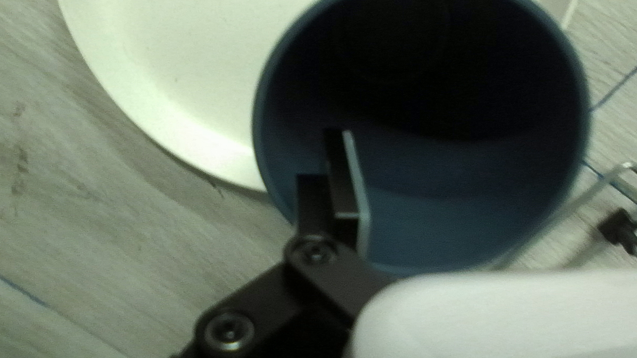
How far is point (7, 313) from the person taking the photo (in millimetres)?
393

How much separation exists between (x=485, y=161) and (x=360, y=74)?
112mm

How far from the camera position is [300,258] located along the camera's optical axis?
10.5 centimetres

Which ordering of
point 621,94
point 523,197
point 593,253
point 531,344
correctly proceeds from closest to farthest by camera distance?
point 531,344 → point 523,197 → point 621,94 → point 593,253

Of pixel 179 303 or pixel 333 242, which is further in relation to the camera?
pixel 179 303

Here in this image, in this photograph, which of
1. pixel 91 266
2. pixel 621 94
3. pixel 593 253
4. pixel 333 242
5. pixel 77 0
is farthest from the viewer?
pixel 91 266

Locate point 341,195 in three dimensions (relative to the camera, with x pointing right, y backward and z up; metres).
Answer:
(0.005, -0.118, -0.003)

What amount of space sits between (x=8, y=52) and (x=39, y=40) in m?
0.02

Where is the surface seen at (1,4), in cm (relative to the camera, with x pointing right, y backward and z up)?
(-17.8, -29.1, 9.8)

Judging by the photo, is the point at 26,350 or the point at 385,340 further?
the point at 26,350

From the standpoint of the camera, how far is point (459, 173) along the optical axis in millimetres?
197

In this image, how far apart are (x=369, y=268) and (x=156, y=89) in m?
0.23

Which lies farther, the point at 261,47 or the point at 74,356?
the point at 74,356

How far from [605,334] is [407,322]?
2.6cm

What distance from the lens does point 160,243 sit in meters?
0.35

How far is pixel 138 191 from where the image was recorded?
339mm

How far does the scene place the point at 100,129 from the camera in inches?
12.66

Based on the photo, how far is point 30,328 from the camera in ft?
1.30

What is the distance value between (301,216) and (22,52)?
259 millimetres

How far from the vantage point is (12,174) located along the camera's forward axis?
0.34 m

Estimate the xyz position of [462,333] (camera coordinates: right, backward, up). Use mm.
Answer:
(19, -75, -21)

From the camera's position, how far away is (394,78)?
0.940 ft

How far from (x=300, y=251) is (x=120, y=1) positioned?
0.761 ft
